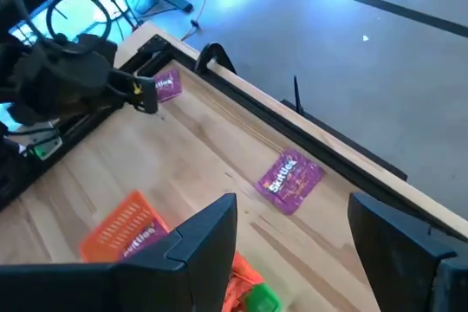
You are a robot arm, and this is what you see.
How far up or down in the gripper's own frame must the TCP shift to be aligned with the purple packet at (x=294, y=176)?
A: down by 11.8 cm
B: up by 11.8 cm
A
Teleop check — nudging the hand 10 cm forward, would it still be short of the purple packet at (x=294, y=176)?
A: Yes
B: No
A
